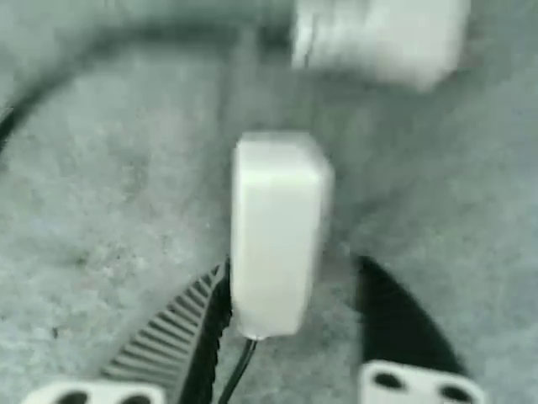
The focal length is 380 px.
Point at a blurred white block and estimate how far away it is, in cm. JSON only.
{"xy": [382, 38], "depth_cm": 10.4}
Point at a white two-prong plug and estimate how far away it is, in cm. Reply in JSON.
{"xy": [277, 231], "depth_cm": 9.8}
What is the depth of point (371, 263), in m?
0.124
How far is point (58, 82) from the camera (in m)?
0.102
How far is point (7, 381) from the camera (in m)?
0.134
